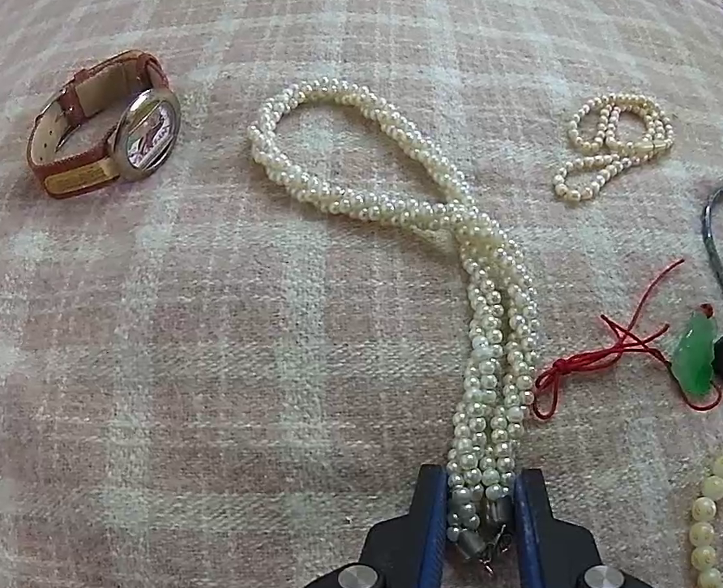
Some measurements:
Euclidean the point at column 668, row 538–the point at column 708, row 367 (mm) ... 58
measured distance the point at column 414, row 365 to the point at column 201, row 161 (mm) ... 100
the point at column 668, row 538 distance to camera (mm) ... 107
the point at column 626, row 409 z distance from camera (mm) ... 125
